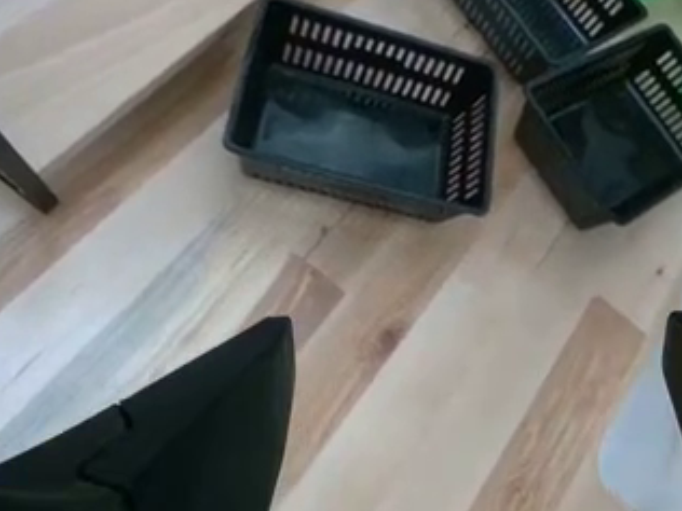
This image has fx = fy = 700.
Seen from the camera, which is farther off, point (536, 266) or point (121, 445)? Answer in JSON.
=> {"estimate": "point (536, 266)"}
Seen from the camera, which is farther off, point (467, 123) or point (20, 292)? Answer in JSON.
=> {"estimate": "point (467, 123)"}
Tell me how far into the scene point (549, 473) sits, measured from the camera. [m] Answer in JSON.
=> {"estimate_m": 0.416}
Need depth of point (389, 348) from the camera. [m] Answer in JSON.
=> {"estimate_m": 0.420}
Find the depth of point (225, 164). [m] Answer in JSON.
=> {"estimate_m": 0.437}
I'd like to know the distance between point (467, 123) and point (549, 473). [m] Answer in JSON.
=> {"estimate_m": 0.229}
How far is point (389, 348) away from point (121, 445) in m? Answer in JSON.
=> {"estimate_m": 0.357}
